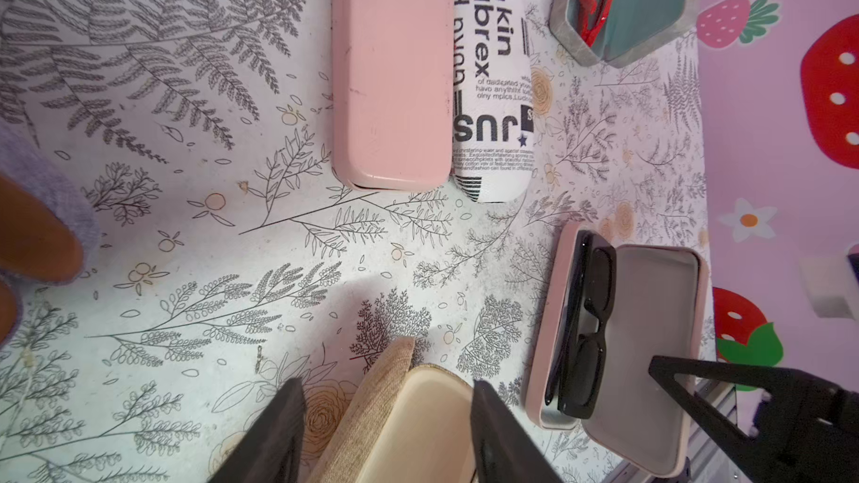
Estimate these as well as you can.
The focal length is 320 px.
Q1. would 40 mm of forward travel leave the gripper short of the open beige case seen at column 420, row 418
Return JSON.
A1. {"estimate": true}

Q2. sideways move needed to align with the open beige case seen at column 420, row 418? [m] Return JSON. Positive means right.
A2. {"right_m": 0.015}

